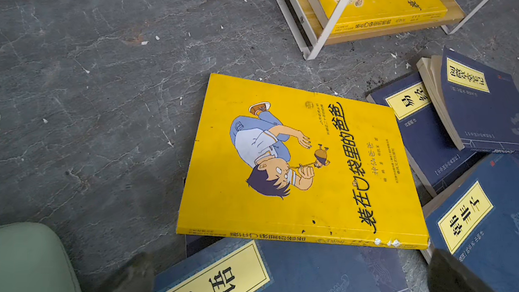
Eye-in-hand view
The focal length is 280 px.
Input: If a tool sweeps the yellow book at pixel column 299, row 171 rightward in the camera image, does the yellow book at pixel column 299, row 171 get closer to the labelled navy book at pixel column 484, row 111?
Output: yes
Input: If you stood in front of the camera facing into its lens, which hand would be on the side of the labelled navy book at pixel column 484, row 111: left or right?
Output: left
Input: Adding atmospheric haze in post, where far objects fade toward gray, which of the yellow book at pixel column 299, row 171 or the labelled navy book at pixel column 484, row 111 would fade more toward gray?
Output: the labelled navy book
